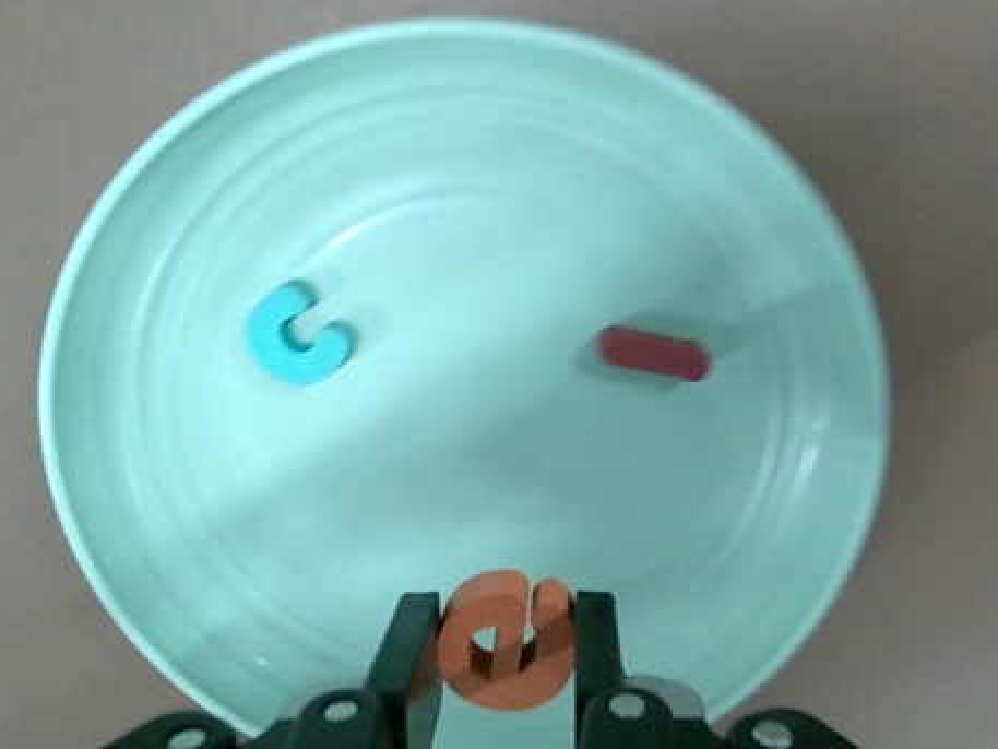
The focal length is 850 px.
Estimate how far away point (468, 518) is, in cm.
22.5
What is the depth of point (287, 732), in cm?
11.9
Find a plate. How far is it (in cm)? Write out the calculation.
Position in the image: (485, 193)
Opposite edges: (41, 387), (883, 355)
Size in pixels = √((883 − 41)² + (387 − 355)²) = 843 px
Real size ≈ 19.1 cm
Depth = focal length × real size ÷ size in pixels = 850 × 19.1 ÷ 843 = 19.3 cm
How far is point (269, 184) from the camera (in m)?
0.195
